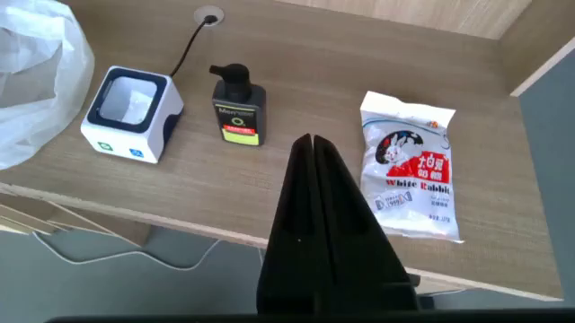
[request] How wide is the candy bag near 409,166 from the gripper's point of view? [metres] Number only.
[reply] 0.130
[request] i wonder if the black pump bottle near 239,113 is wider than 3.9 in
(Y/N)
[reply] N
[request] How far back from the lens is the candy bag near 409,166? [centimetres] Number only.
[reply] 41.4
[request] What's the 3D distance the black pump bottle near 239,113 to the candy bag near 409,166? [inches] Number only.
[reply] 9.6
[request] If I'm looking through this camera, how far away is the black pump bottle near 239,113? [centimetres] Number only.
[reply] 37.4
